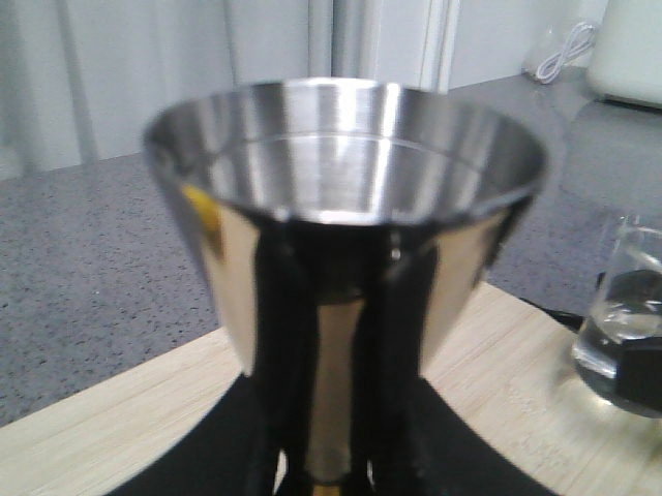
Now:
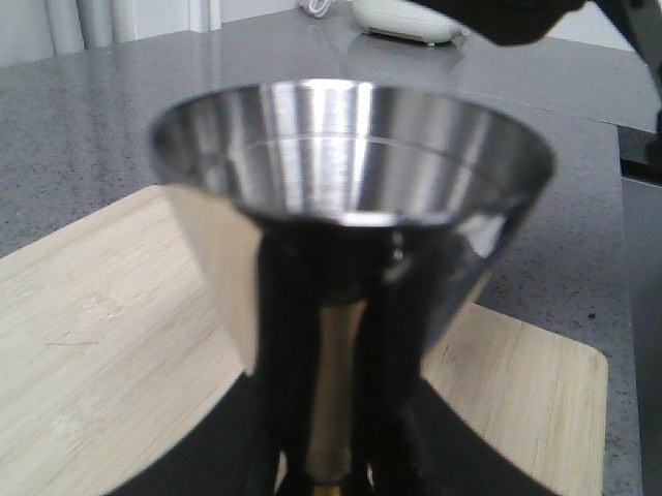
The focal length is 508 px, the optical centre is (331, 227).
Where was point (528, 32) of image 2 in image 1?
moved
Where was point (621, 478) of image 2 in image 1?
out of view
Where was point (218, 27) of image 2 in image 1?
[445, 93]
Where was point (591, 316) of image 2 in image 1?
out of view
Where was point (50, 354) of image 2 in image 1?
hidden
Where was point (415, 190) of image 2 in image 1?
moved
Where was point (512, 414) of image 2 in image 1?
out of view
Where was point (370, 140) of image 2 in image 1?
moved
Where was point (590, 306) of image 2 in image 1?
out of view
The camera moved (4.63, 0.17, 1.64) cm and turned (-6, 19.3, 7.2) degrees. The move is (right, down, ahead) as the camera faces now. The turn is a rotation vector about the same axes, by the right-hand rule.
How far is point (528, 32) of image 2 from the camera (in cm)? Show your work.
Match in image 1: it moved, so can't triangulate
Estimated depth ≈ 16.1 cm
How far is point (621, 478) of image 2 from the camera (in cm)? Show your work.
Match in image 1: out of view, so can't triangulate
Estimated depth ≈ 20.4 cm
